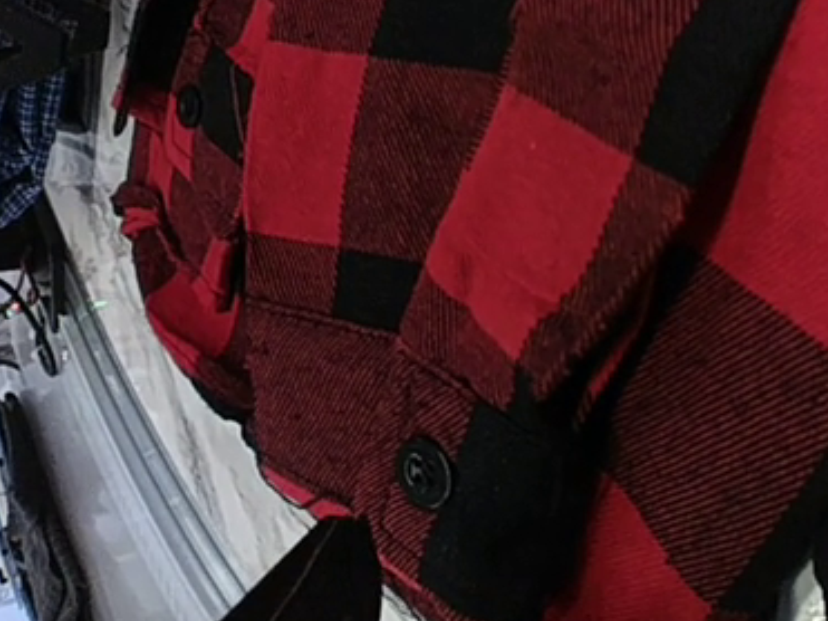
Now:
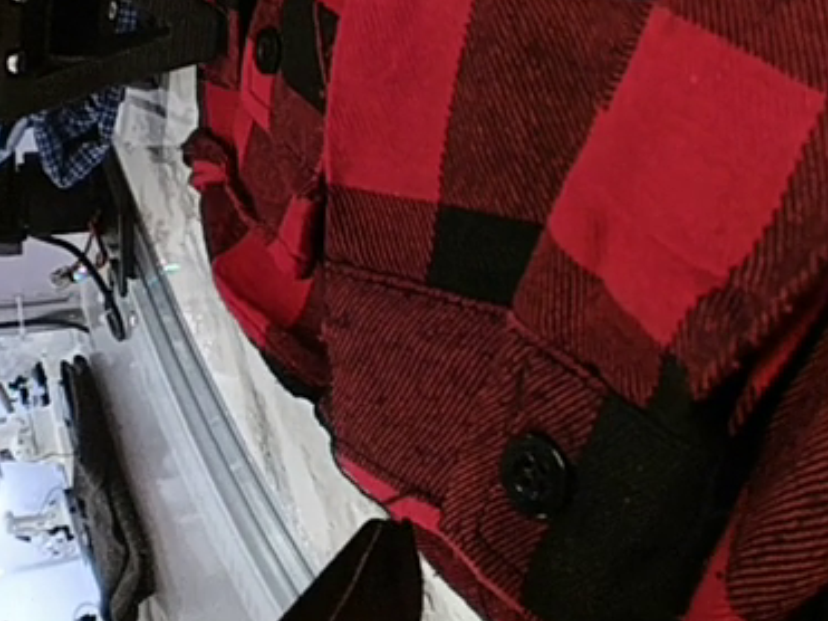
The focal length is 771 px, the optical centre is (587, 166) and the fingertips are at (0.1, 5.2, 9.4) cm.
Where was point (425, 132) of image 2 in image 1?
[326, 187]
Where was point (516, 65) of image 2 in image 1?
[400, 130]
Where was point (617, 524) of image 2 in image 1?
[490, 509]
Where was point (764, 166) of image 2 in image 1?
[585, 215]
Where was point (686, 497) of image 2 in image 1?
[539, 486]
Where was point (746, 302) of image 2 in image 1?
[573, 323]
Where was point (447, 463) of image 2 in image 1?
[354, 467]
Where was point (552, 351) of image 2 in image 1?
[432, 368]
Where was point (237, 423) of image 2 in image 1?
[171, 455]
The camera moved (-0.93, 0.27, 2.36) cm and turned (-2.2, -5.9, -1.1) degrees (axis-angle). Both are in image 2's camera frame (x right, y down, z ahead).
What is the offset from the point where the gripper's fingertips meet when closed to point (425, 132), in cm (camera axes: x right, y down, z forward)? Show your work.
In image 1: (326, 187)
Lens distortion: small
With the camera's turn undone = (326, 187) rotated by (2.2, 5.9, 1.1) degrees = (412, 153)
Disparity in y = 153 - 132 = 21 px
Pixels from centre = 153 - 166 = -13 px
Depth = (focal length · move down - pixels from centre · move ahead) / disparity = (771 · 0.27 - (-13) · 2.36) / 21 = (208.17 - (-30.68)) / 21 = 238.85 / 21 = 11.4 cm
Right of the camera = (x - centre x) · depth / focal length = (425 - 587) · 11.4 / 771 = -2.4 cm
Down from the camera = (y - centre y) · depth / focal length = (132 - 166) · 11.4 / 771 = -0.5 cm
Offset = (right, down, depth) - fingertips = (-2.4, -0.5, 11.4) - (0.1, 5.2, 9.4) = (-2.5, -5.7, 2.0) cm
If I closed now, would that point be between the fingertips? no
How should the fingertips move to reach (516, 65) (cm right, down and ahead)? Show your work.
In image 1: (400, 130)
Lens distortion: too large to triangulate
Depth ≈ 10.9 cm
Right of the camera = (x - centre x) · depth / focal length = (516 - 587) · 10.9 / 771 = -1.0 cm
Down from the camera = (y - centre y) · depth / focal length = (65 - 166) · 10.9 / 771 = -1.4 cm
Offset = (right, down, depth) - fingertips = (-1.0, -1.4, 10.9) - (0.1, 5.2, 9.4) = (-1.1, -6.6, 1.5) cm
If I closed now, would that point be between the fingertips? no
